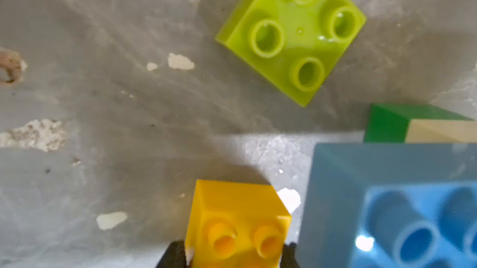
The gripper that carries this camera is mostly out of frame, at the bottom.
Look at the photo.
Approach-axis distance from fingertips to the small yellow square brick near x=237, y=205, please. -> Approximately 0.5 cm.
